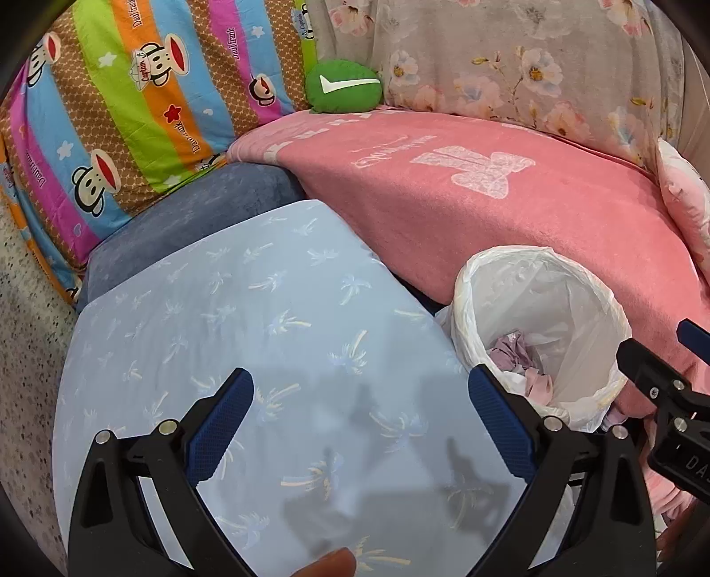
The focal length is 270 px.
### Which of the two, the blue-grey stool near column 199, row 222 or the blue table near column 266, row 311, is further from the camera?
The blue-grey stool, it's more distant.

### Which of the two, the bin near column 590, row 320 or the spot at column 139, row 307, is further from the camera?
The spot at column 139, row 307, it's more distant.

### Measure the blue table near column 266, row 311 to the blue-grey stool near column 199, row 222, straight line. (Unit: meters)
Roughly 0.46 m in a straight line.

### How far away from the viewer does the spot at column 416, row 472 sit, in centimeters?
The spot at column 416, row 472 sits about 18 cm away.

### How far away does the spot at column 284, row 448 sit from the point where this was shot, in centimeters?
The depth is 21 cm.

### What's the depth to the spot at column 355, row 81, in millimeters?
Around 950 mm.

